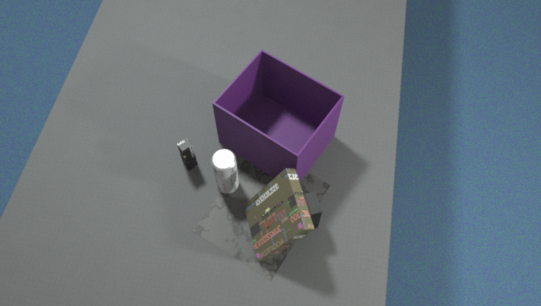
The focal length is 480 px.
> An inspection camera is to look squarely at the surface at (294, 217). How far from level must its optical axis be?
34°
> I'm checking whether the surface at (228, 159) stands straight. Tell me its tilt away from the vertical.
90°
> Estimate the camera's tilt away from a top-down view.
28°
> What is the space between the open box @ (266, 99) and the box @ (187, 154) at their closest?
3.0 in
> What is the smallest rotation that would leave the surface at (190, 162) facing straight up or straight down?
90°
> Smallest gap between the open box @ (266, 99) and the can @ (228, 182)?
2.0 in
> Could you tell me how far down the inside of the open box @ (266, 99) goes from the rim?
6.8 in
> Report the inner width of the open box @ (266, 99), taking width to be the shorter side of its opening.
7.0 in
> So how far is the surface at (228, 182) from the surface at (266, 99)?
11.3 in
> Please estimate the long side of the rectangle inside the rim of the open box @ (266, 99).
8.6 in
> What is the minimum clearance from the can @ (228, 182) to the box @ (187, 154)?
2.5 in
